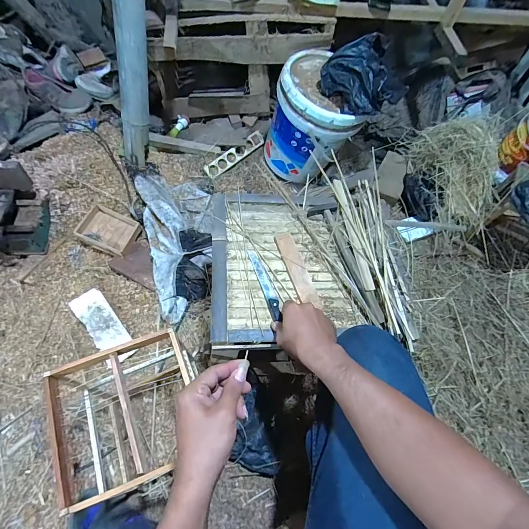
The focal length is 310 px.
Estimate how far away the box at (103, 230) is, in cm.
97.4
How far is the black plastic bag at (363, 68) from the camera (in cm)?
90.8
